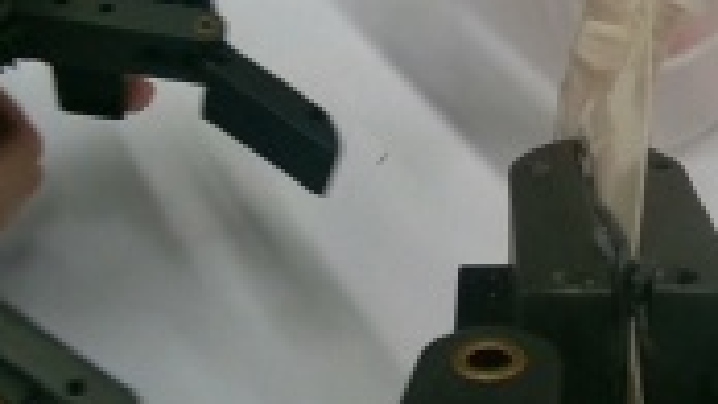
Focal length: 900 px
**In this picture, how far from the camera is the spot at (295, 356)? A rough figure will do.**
27 cm.

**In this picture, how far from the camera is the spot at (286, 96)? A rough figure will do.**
22 cm.

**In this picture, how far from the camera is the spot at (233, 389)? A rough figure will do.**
28 cm.

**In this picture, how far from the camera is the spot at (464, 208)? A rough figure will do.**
28 cm.

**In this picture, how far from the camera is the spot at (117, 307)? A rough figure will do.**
31 cm.

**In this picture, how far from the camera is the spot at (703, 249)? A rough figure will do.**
8 cm.

